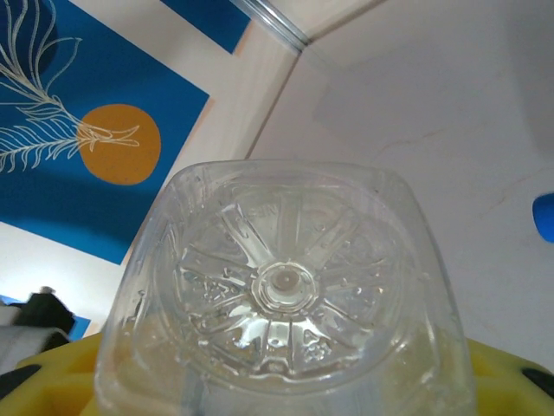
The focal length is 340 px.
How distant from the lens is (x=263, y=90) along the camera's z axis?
0.807 metres

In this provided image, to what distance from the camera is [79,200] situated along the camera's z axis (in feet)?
2.149

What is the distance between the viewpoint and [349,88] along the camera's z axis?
0.532 meters

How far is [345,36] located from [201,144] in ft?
1.203

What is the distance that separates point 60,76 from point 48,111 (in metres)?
0.067

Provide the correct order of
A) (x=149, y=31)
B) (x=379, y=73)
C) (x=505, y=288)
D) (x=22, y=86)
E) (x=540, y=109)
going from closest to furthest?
(x=505, y=288) < (x=540, y=109) < (x=379, y=73) < (x=22, y=86) < (x=149, y=31)

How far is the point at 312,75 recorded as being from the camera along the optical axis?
67.4cm

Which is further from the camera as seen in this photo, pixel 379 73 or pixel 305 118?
pixel 305 118

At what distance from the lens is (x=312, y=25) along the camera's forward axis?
0.762 metres

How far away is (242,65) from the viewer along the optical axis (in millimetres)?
777

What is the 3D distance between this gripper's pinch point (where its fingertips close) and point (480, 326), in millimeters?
202

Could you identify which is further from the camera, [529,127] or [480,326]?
[529,127]

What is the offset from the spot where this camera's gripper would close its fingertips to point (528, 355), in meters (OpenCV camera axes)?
(0.152, 0.056, 0.111)

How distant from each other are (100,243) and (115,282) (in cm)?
8.6

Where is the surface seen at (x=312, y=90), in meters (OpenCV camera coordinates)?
(0.070, -0.223, 0.646)

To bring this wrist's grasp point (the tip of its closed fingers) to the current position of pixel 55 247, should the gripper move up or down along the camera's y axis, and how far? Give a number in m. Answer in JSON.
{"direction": "down", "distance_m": 0.042}

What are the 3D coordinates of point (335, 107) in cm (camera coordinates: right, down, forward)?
(9.6, -16.1, 54.2)

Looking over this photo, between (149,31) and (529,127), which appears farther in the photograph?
(149,31)

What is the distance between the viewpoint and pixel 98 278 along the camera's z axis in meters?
0.687

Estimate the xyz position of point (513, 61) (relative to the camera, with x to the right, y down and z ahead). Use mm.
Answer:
(218, -135, 309)

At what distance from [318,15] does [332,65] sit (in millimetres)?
183

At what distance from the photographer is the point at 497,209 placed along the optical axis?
259mm

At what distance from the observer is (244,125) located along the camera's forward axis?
796 mm

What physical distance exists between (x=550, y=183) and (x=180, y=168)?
64.6cm

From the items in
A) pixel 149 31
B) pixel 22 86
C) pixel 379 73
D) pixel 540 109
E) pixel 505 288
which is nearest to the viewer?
pixel 505 288

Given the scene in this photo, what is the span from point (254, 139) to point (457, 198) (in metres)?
0.573

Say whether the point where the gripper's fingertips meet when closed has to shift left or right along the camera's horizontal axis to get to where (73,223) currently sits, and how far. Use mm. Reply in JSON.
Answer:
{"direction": "left", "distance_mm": 393}
